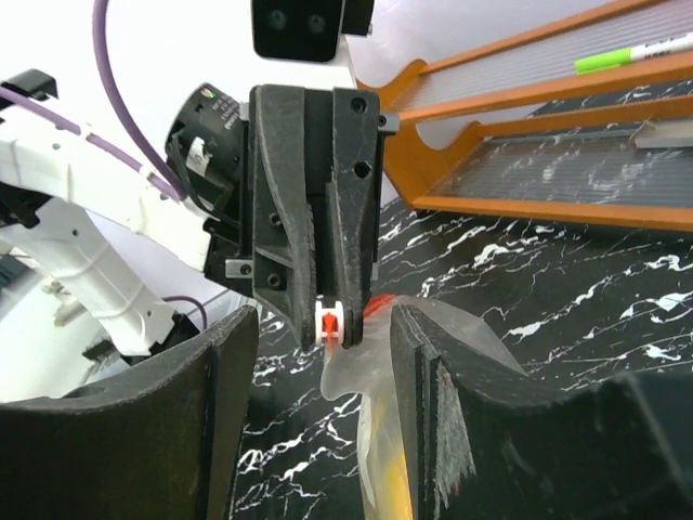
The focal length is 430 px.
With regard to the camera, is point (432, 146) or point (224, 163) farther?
point (432, 146)

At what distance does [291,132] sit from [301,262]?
64 mm

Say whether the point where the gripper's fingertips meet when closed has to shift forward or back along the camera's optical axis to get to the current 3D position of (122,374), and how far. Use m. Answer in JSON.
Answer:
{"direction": "back", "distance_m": 0.064}

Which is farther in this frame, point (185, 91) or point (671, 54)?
point (185, 91)

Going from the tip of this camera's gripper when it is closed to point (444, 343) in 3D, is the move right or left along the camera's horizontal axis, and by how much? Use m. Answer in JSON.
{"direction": "right", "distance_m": 0.032}

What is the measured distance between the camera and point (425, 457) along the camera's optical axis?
0.345 feet

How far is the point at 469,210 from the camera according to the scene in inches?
21.20

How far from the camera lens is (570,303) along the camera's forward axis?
1.239ft

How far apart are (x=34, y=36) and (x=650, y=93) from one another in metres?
0.819

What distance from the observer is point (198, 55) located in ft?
2.027

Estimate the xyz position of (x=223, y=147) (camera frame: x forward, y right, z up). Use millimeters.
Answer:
(267, -78, 73)

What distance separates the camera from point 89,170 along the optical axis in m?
0.318

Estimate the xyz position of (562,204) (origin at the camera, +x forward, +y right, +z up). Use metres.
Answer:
(0.445, 0.226, 0.063)

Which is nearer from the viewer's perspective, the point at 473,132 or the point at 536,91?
the point at 536,91

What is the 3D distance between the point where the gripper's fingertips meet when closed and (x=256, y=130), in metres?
0.095

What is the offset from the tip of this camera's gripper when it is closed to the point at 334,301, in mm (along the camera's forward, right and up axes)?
(4, 3, 3)

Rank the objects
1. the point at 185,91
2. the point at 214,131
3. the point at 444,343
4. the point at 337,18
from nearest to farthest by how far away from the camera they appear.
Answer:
the point at 444,343, the point at 337,18, the point at 214,131, the point at 185,91

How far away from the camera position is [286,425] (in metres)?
0.479

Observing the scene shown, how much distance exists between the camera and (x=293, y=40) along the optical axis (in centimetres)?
20.1

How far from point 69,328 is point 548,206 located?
4.885ft

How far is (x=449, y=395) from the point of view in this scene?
0.083 metres

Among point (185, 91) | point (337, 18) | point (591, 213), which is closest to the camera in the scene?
point (337, 18)

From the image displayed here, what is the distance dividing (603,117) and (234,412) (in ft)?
1.903

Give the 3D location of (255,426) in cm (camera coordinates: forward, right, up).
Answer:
(50.9, -11.1, -19.5)

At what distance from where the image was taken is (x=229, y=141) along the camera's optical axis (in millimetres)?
267

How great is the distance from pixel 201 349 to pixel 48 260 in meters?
0.404

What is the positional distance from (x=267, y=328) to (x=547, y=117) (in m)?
0.508
